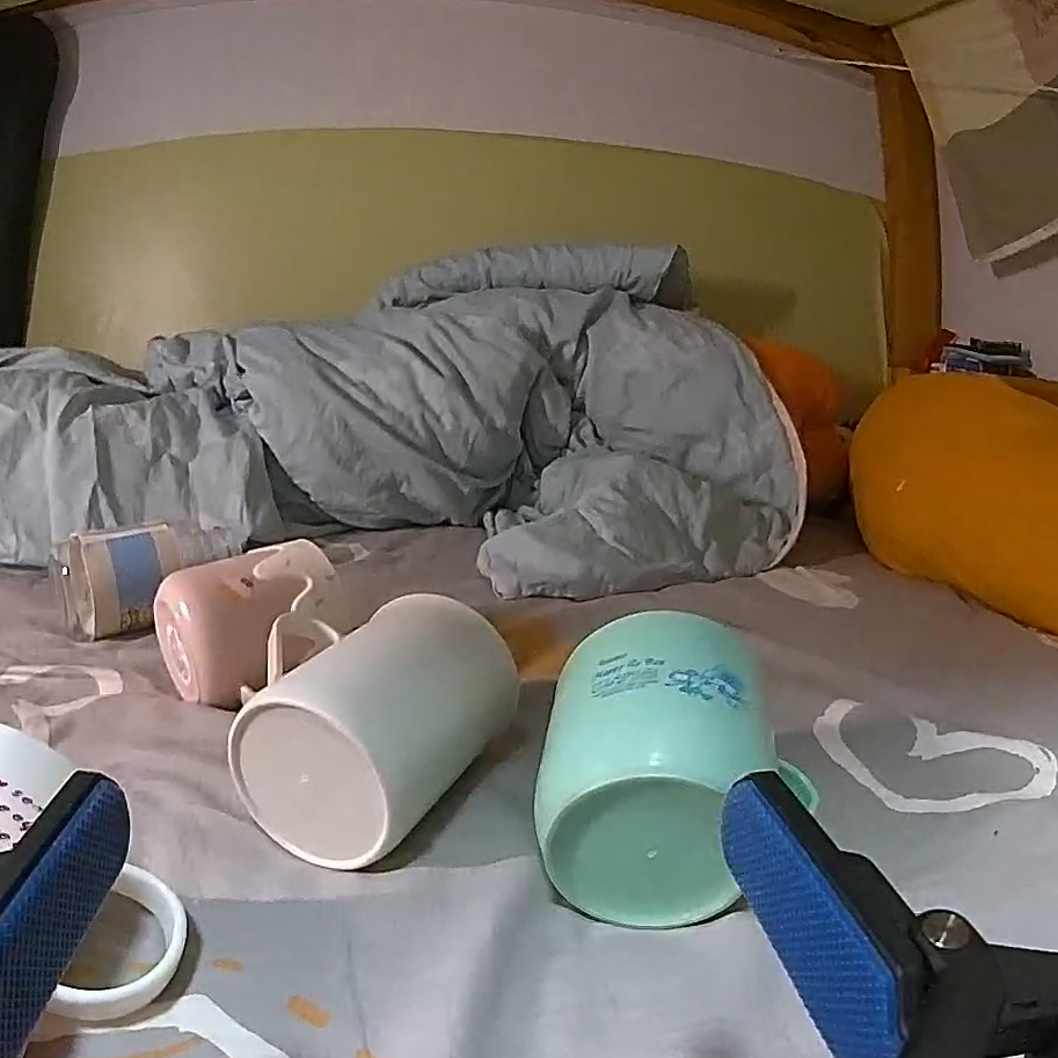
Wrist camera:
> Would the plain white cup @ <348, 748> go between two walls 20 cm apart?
yep
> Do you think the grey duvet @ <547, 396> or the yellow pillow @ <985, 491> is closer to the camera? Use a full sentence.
Between the grey duvet @ <547, 396> and the yellow pillow @ <985, 491>, the lens is nearest to the yellow pillow.
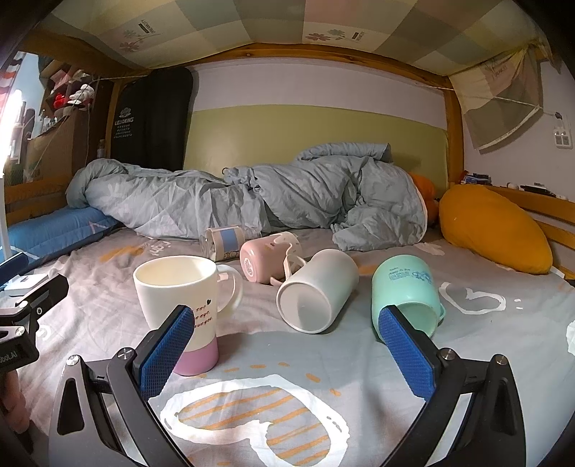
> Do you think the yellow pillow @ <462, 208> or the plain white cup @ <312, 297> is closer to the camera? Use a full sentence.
Between the yellow pillow @ <462, 208> and the plain white cup @ <312, 297>, the lens is nearest to the plain white cup.
